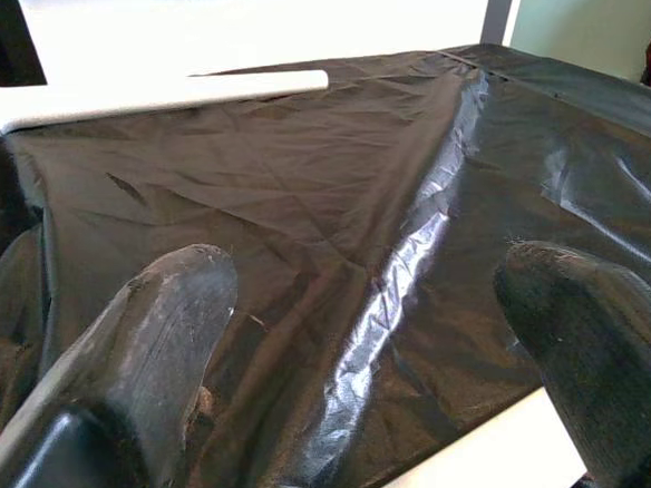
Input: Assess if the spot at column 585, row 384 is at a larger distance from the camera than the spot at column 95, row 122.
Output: no
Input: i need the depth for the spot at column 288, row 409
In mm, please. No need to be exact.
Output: ~192 mm
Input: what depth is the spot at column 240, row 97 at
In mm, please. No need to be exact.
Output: ~514 mm
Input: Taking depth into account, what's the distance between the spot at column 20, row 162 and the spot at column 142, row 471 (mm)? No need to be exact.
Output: ~383 mm
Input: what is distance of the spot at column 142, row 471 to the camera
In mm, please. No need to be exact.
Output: ~64 mm
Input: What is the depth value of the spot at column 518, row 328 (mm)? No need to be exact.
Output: ~94 mm
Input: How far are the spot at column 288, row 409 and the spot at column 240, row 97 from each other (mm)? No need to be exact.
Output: ~407 mm
